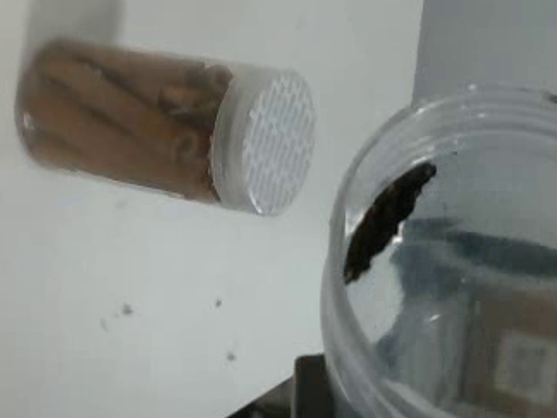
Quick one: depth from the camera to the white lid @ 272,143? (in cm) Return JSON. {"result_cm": 44.3}
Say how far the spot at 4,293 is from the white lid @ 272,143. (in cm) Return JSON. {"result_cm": 15.0}
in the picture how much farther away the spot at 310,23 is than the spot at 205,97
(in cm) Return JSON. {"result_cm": 27.8}
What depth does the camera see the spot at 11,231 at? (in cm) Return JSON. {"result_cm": 48.9}
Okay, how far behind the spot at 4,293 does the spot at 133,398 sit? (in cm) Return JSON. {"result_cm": 11.0}
